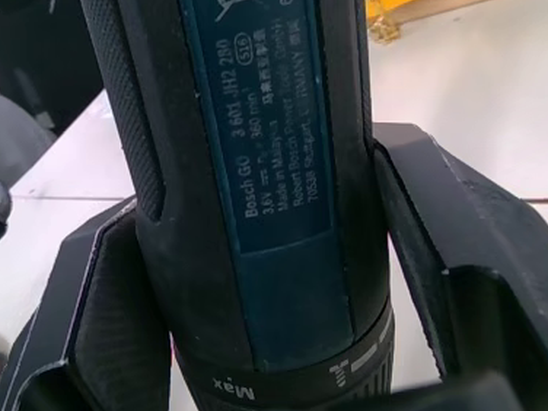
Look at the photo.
Input: Find the distance between pixel (177, 350) and the camera.
Output: around 0.087m
Input: How far from the camera would you say pixel (382, 165) is?
Output: around 0.075m
Input: What distance is pixel (261, 131) from the camera at?
Output: around 0.064m
Input: Compute the depth of pixel (223, 69) in camera coordinates.
Output: around 0.060m
Input: Estimate the true distance between pixel (261, 131) and pixel (70, 268).
Output: around 0.030m
Input: Is pixel (242, 337) at less than 0.2m from the camera?
Output: yep
